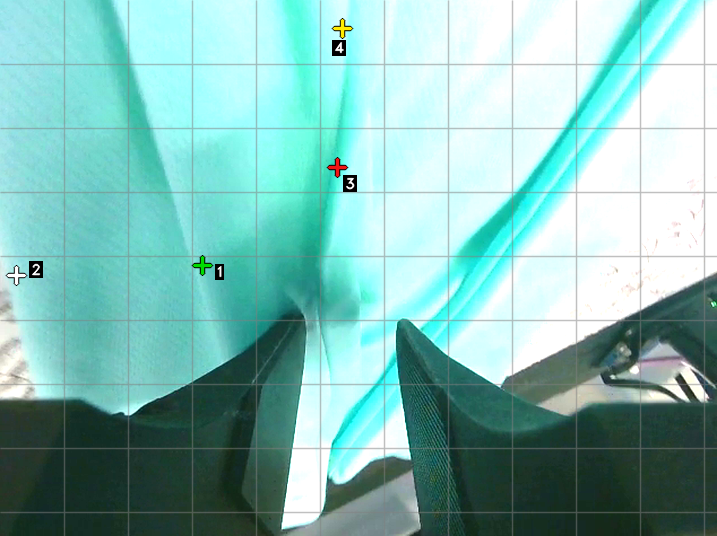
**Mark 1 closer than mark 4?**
no

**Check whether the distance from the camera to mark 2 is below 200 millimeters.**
yes

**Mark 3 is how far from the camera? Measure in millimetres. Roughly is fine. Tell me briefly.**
Somewhere near 113 millimeters.

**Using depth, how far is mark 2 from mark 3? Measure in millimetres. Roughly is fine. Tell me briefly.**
Best guess: 76 millimeters.

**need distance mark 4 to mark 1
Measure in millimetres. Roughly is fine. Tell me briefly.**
Best guess: 65 millimeters.

